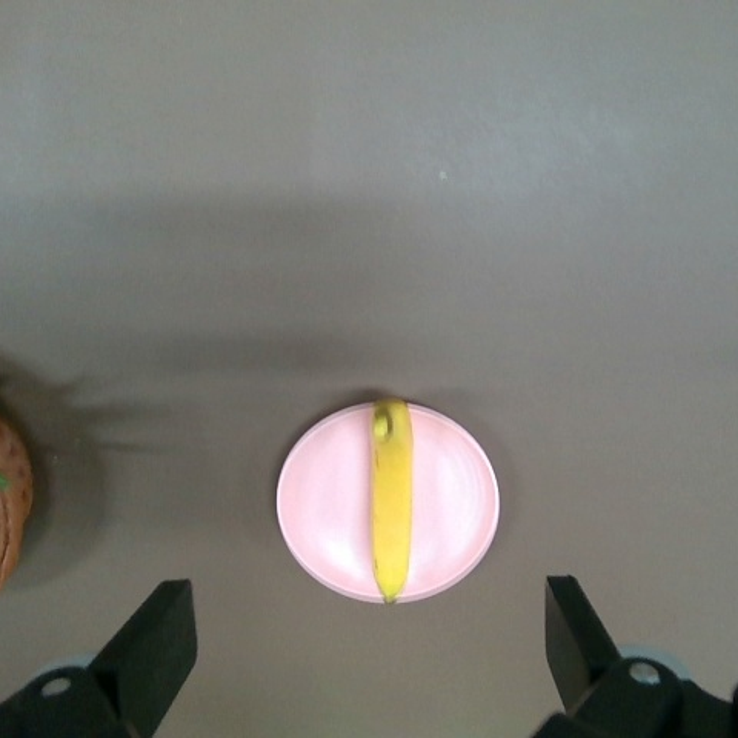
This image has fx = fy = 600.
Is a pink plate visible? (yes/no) Yes
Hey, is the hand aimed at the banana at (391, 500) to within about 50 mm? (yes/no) No
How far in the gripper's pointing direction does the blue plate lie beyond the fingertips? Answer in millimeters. Not in frame
